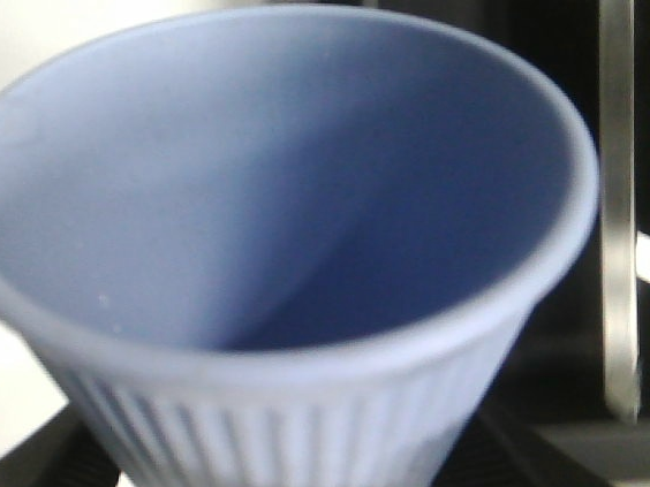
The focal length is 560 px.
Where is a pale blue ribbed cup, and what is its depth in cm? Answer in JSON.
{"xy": [274, 233], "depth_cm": 13.4}
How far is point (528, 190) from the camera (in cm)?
8.3
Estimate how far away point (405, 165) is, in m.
0.11
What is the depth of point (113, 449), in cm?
7.8
